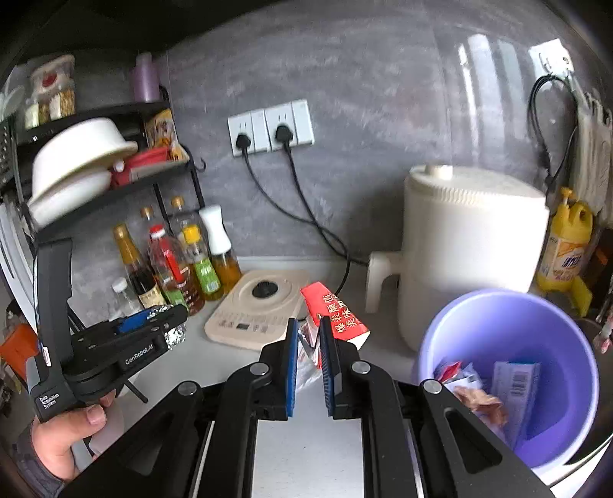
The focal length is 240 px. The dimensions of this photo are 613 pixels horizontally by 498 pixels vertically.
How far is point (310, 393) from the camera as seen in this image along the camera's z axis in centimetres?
29.7

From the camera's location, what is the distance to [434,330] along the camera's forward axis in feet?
0.541

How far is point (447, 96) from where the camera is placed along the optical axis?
11.19 inches

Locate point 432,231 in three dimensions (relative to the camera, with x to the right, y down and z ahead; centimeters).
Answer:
(13.5, -3.3, 22.6)

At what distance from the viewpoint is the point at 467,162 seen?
1.102ft

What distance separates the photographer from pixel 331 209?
0.464m

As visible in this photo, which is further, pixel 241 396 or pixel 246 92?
pixel 246 92

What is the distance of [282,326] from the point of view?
39.0 centimetres

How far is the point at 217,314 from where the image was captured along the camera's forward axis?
0.441 meters

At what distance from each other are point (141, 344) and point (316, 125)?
0.425m

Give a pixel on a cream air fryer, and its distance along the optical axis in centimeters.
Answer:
[471, 236], 19.7 centimeters

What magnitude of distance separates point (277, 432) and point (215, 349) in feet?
0.669

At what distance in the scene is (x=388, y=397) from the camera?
5.9 cm

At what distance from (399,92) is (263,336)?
1.605ft

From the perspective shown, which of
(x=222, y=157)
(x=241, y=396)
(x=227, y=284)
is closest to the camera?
(x=241, y=396)

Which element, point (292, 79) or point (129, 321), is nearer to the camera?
point (129, 321)

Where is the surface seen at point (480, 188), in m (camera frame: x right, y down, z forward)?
(0.188, -0.080, 0.194)

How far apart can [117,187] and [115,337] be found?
30.1cm
